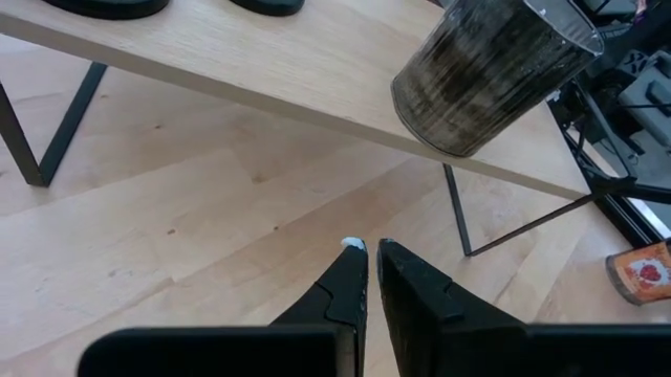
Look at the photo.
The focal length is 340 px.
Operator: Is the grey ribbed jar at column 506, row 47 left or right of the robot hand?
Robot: right
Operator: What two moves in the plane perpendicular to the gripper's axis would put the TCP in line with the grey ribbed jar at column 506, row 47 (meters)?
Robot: right 0.072, then up 0.065
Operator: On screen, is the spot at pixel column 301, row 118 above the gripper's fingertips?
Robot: yes
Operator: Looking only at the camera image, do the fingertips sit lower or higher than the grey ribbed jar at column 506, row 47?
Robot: lower
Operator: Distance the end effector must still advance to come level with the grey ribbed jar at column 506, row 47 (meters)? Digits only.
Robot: 0.082
